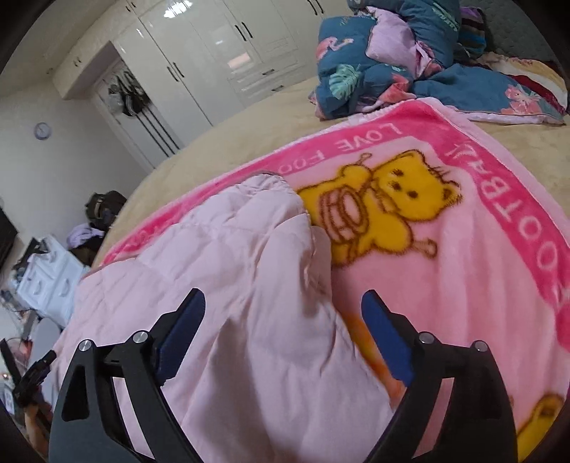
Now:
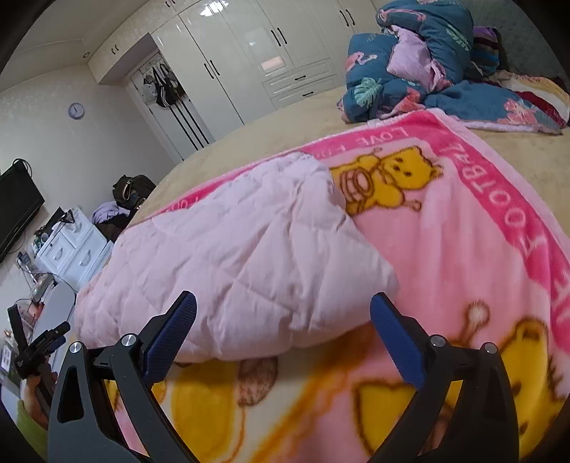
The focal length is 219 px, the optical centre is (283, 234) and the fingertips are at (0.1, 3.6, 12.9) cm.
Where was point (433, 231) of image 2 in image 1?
[457, 294]
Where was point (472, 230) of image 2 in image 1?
[504, 287]
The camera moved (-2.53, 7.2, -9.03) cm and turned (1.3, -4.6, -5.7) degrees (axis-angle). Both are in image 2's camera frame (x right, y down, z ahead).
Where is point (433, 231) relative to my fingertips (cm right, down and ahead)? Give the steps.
In image 1: (457, 294)
Lens distortion: too large to triangulate
Depth ≈ 21.2 cm
Right of the camera ≈ 17.4 cm
Down from the camera ≈ -0.3 cm
From the fingertips = (right, down, depth) − fingertips = (17.4, -0.3, 21.2) − (0.1, 3.6, 12.9) = (17.3, -3.9, 8.3) cm
Would closing now pinch that exact spot? no
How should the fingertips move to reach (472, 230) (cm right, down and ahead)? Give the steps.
In image 1: (504, 287)
Lens distortion: too large to triangulate
Depth ≈ 18.5 cm
Right of the camera ≈ 22.0 cm
Down from the camera ≈ -0.4 cm
From the fingertips = (right, down, depth) − fingertips = (22.0, -0.4, 18.5) − (0.1, 3.6, 12.9) = (21.9, -4.0, 5.6) cm
Would closing now pinch that exact spot? no
